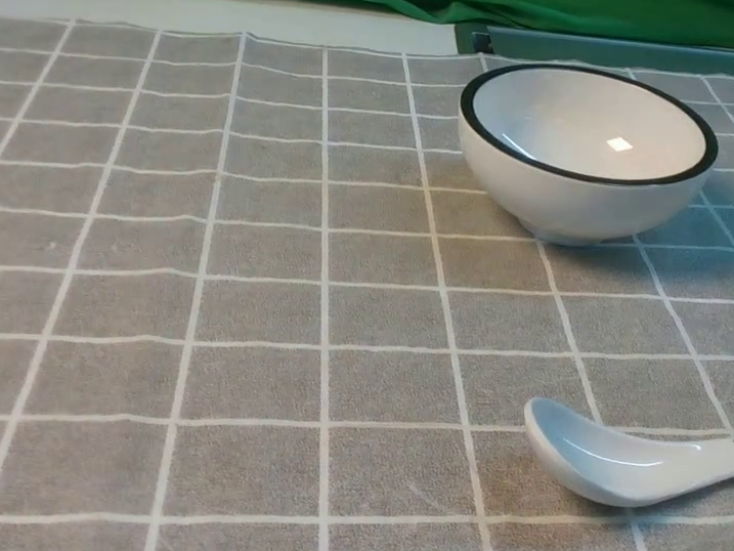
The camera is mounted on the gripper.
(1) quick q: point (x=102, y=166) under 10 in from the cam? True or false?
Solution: False
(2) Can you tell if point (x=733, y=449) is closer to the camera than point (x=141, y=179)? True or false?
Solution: True
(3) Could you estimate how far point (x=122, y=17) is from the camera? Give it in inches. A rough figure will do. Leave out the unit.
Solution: 22
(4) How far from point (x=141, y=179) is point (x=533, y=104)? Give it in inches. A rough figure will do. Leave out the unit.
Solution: 7
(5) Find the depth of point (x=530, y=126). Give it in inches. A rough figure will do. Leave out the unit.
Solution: 17
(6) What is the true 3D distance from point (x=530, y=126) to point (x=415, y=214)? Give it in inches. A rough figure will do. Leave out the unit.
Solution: 3
